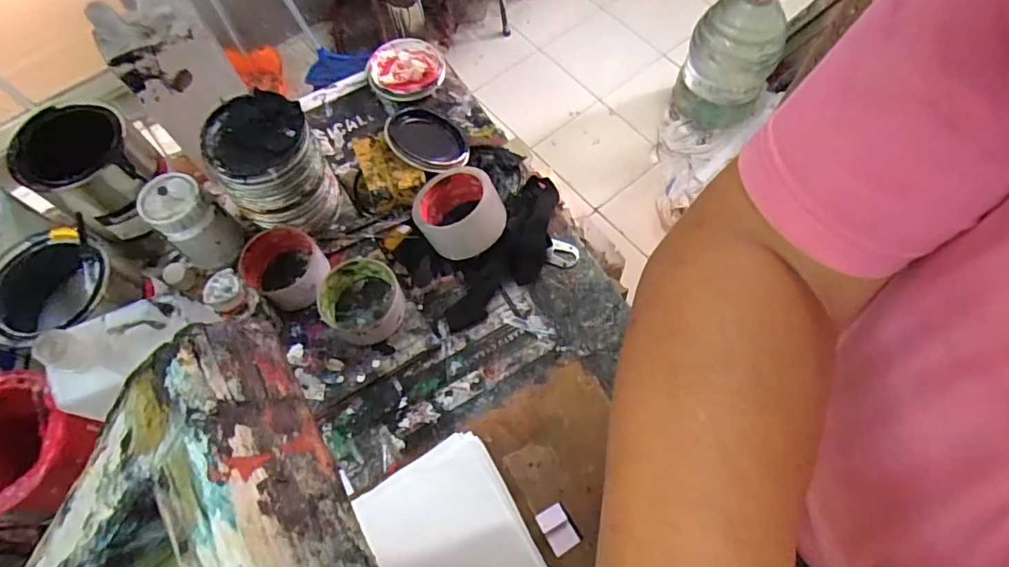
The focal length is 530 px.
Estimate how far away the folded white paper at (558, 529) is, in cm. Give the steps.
Opposite edges: (545, 508), (569, 551)
Physical span ~ 4.6 cm
Span in pixels = sqrt((569 - 545)**2 + (551 - 508)**2) = 49 px
Depth = focal length * physical span / span in pixels = 530 * 4.6 / 49 = 49.8 cm
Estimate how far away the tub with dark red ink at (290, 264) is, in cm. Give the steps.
Opposite edges: (244, 246), (316, 300)
Physical span ~ 9.9 cm
Span in pixels = sqrt((316 - 244)**2 + (300 - 246)**2) = 90 px
Depth = focal length * physical span / span in pixels = 530 * 9.9 / 90 = 58.3 cm
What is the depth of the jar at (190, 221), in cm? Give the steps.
Opposite edges: (150, 180), (233, 263)
Physical span ~ 12.6 cm
Span in pixels = sqrt((233 - 150)**2 + (263 - 180)**2) = 117 px
Depth = focal length * physical span / span in pixels = 530 * 12.6 / 117 = 57.1 cm
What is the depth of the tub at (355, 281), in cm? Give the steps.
Opposite edges: (316, 301), (406, 301)
Physical span ~ 9.6 cm
Span in pixels = 406 - 316 = 90 px
Depth = focal length * physical span / span in pixels = 530 * 9.6 / 90 = 56.5 cm
